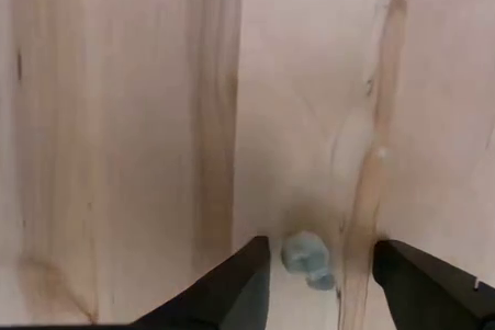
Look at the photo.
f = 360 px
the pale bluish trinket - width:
0.5in.
